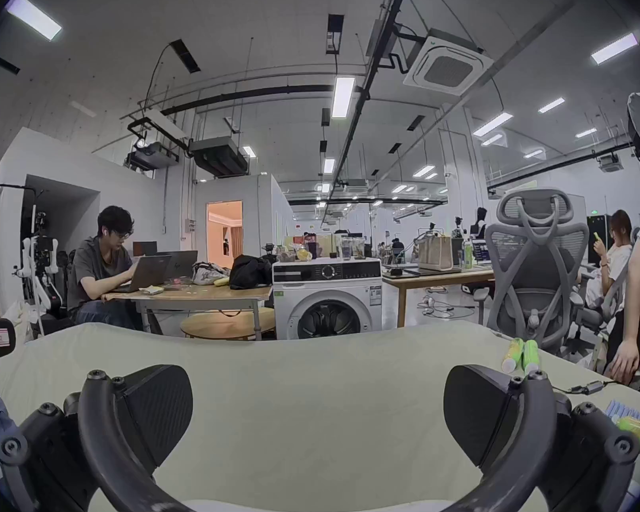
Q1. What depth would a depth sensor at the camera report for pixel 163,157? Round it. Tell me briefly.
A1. I'd say 439 centimeters.

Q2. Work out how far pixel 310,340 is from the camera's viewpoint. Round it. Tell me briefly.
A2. The depth is 84 centimeters.

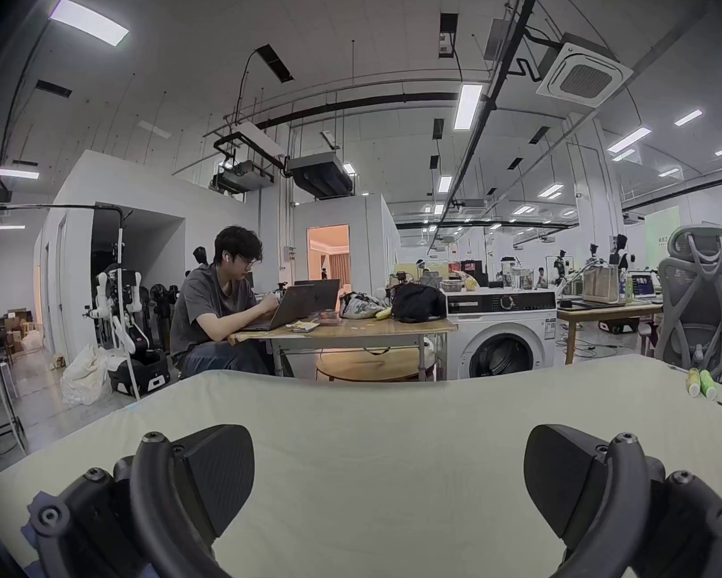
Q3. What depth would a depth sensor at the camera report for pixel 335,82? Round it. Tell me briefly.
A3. I'd say 341 centimeters.

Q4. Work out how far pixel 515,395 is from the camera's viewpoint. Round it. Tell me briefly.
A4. The depth is 61 centimeters.

